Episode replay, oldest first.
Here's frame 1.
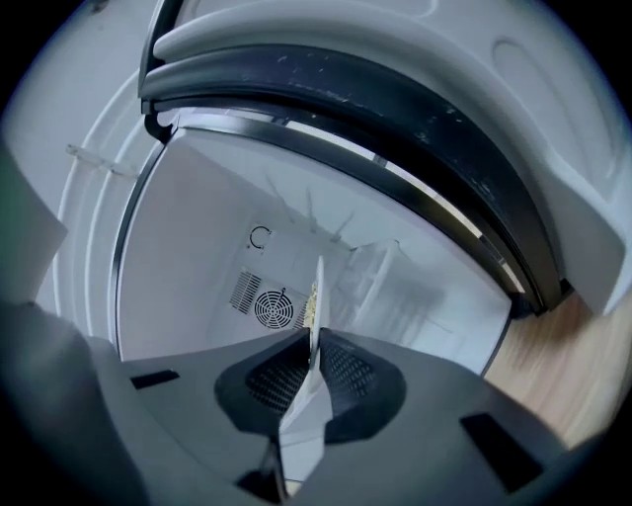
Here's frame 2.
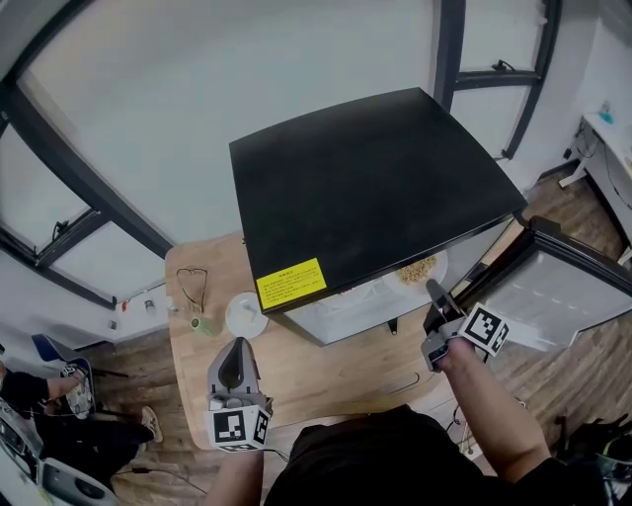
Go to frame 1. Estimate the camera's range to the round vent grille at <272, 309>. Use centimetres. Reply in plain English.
Relative to the camera, the round vent grille at <272, 309> sits at a depth of 28.5 cm.
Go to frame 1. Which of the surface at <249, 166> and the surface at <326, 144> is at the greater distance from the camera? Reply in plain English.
Looking at the surface at <249, 166> and the surface at <326, 144>, the one further back is the surface at <249, 166>.
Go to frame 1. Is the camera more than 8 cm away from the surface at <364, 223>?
yes
